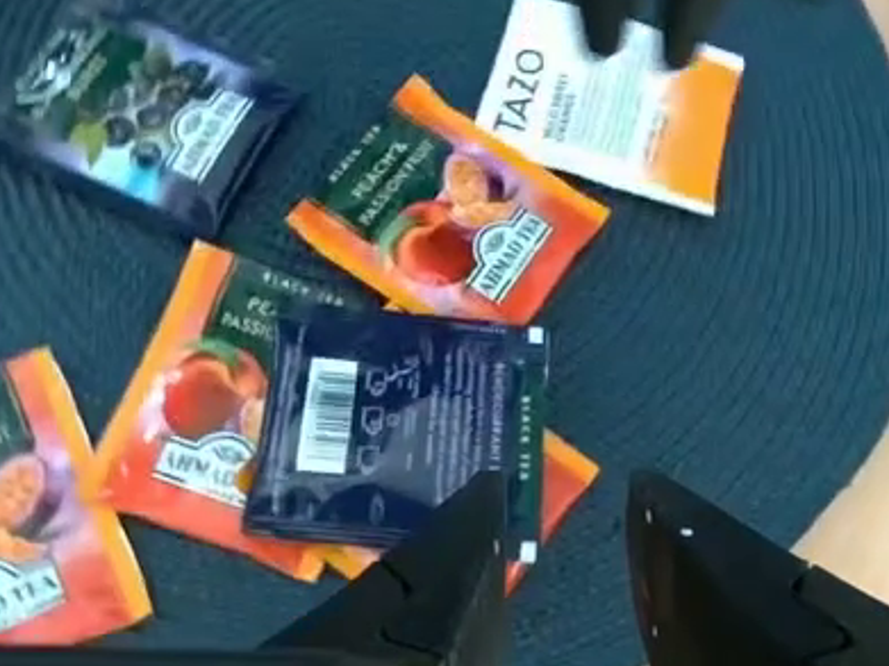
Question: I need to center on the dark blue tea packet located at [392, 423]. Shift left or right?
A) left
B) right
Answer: A) left

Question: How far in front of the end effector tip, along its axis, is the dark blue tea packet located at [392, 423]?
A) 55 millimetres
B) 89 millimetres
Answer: B) 89 millimetres

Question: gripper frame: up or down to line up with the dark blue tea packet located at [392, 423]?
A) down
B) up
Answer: A) down

